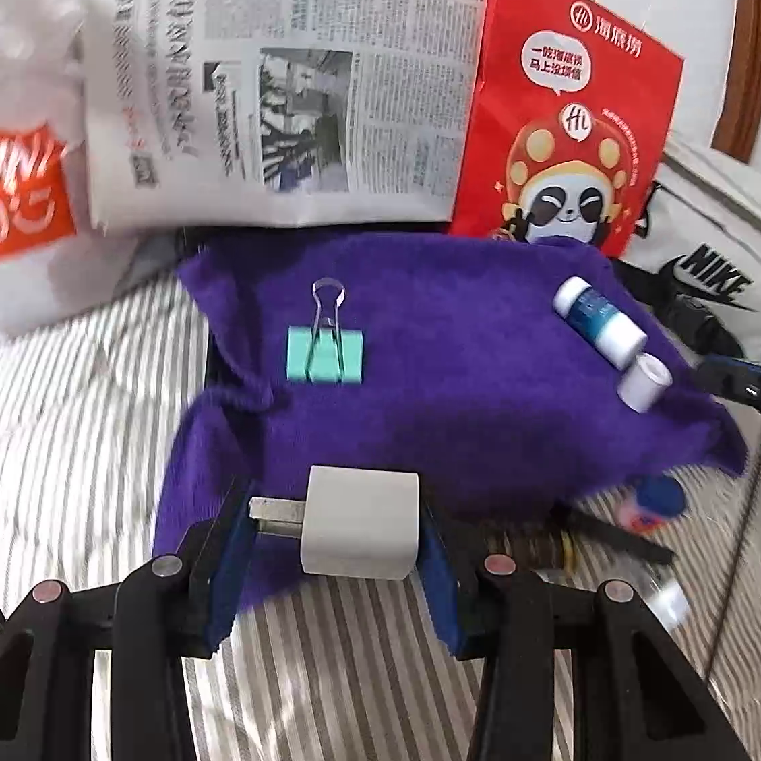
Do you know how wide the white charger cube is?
The white charger cube: about 2.7 centimeters.
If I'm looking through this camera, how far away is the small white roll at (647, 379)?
Estimated at 21.8 centimeters.
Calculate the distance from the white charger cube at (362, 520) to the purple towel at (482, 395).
That's roughly 16.0 centimeters.
